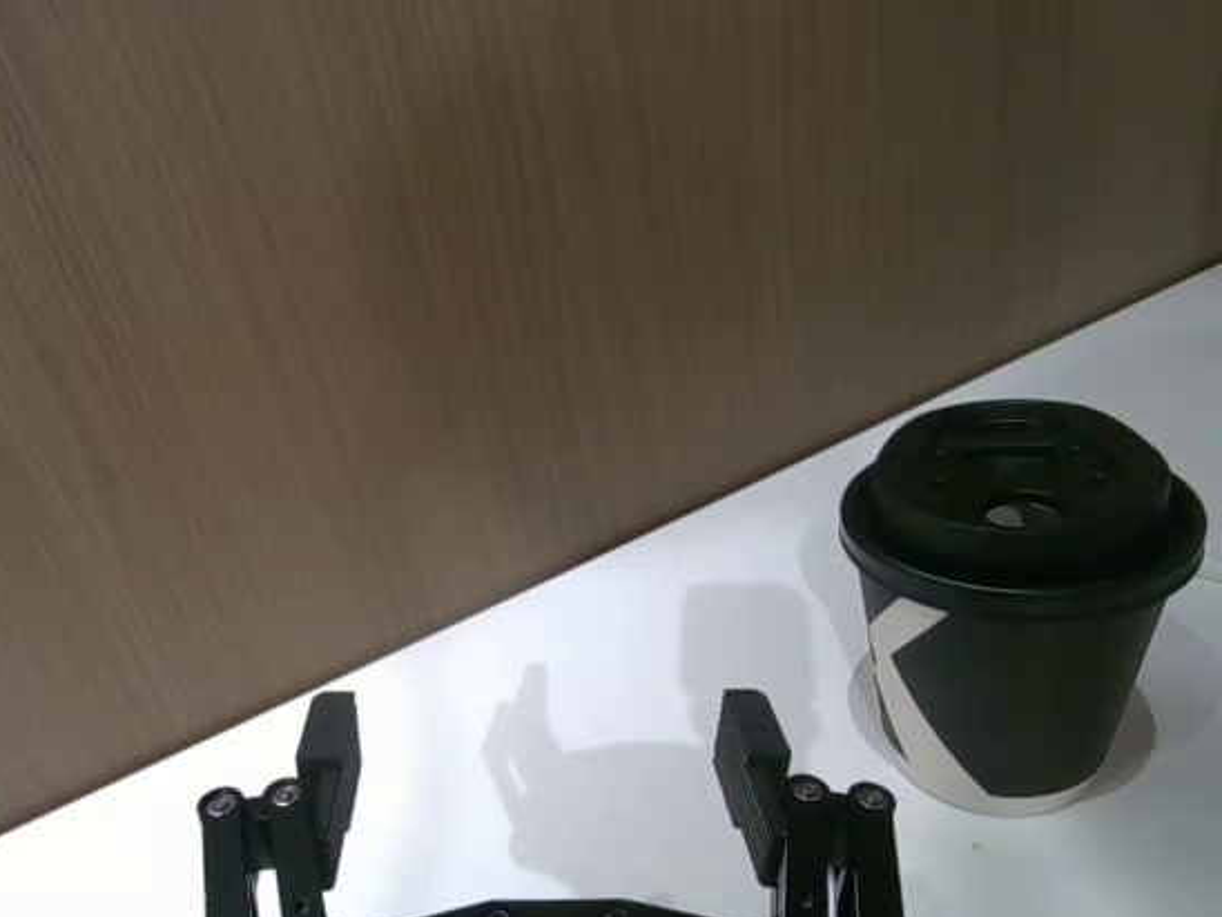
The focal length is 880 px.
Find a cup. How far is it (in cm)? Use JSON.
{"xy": [1022, 536], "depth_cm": 21.1}
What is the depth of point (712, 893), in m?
0.244
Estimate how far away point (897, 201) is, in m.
0.454
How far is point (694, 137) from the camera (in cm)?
38.8
